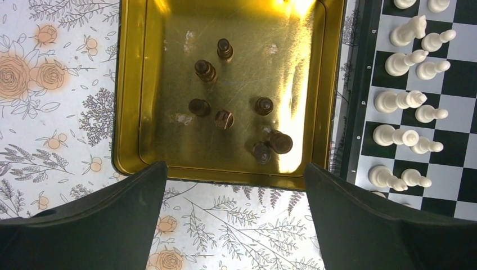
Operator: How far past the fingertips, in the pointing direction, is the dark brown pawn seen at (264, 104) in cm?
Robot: 6.2cm
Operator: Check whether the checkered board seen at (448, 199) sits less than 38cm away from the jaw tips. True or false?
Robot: True
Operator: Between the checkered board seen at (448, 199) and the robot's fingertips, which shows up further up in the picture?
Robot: The robot's fingertips
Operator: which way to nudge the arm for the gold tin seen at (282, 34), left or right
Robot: Right
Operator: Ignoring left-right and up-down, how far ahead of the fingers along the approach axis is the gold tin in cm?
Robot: 13.8cm
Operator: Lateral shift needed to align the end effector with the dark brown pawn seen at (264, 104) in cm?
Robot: Right: 2.1cm
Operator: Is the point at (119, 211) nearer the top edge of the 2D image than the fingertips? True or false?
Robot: False
